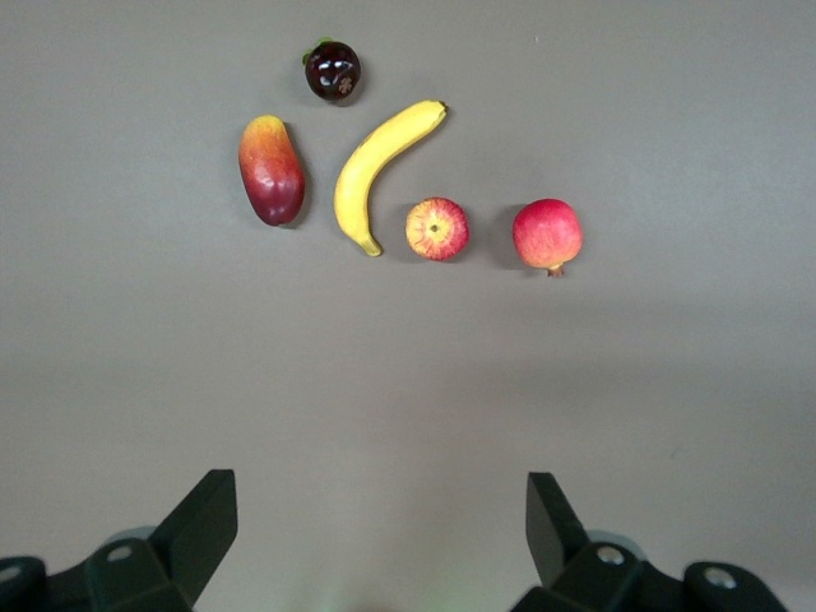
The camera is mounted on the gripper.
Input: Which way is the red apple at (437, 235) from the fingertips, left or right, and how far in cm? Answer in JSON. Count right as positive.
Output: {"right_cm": 3.8}
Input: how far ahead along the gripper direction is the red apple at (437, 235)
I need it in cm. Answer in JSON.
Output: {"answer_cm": 38.4}
